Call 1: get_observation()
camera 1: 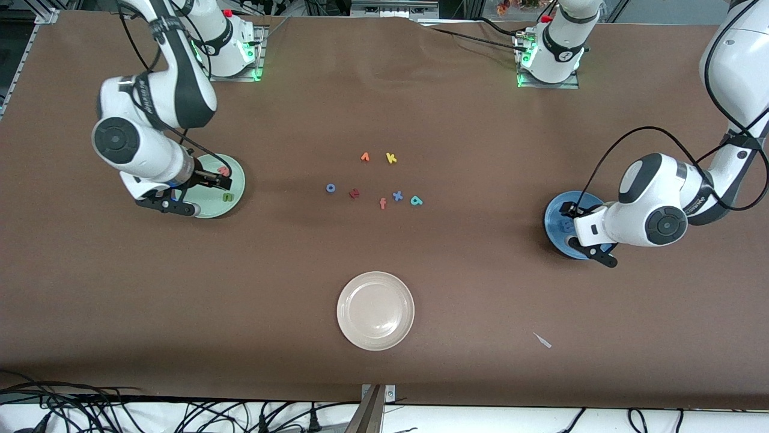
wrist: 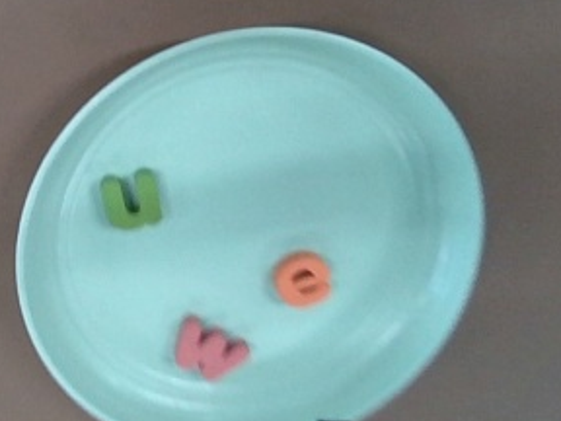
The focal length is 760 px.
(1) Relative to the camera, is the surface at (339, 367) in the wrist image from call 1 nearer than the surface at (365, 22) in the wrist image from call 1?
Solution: No.
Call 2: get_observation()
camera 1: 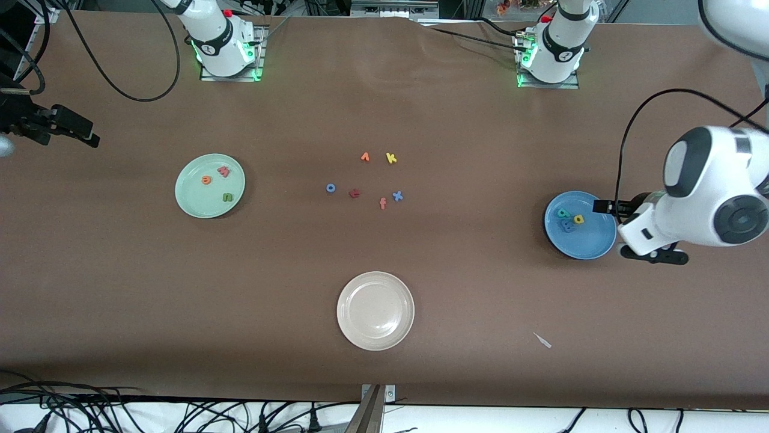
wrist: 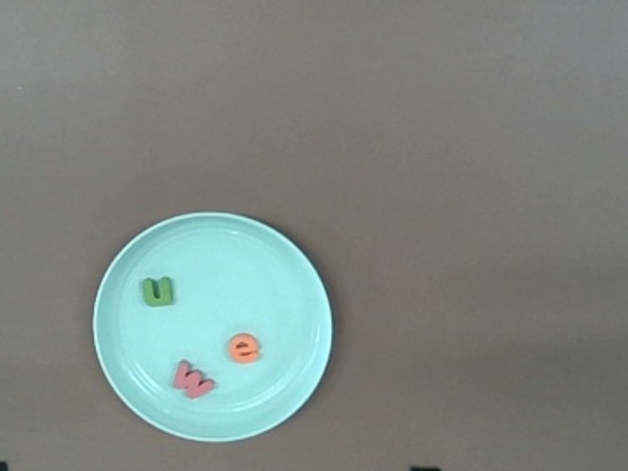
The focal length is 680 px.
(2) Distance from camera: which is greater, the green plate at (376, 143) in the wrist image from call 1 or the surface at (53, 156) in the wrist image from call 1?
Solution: green plate at (376, 143) in the wrist image from call 1
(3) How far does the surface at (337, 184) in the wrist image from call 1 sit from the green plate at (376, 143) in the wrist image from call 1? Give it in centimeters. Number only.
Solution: 2.4
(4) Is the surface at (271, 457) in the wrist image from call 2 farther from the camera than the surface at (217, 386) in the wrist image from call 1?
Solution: Yes.
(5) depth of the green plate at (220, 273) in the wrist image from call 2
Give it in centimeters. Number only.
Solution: 56.6
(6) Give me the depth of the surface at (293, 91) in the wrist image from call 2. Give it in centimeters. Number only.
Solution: 54.5
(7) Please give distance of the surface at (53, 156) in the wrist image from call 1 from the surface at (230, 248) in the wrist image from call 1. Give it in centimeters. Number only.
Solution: 9.6
